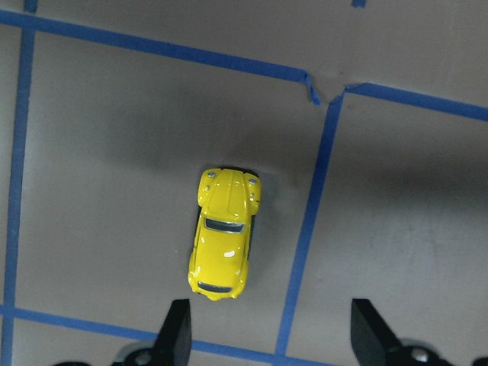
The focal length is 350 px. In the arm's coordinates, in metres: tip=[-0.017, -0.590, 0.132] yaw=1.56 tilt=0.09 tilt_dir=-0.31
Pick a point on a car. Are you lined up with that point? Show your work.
Car: at (229, 191)
Spot straight below the gripper: (265, 223)
Gap right in the image ≈ -0.026 m
Gap up in the image ≈ 0.033 m
Image right, in the arm's axes = (cos(yaw), sin(yaw)) = (cos(1.56), sin(1.56)) = (0.011, 1.000)
Image up, in the arm's axes = (-sin(yaw), cos(yaw)) = (-1.000, 0.011)
Move = gap right × image right + gap up × image up = -0.026 × (0.011, 1.000) + 0.033 × (-1.000, 0.011) = (-0.033, -0.026) m
Target = tip + move = (-0.017, -0.590) + (-0.033, -0.026) = (-0.050, -0.616) m
Length of the move = √((-0.033)² + (-0.026)²) = 0.042 m
Lined up (within 0.02 m)? 0.042 ≥ 0.02, so no
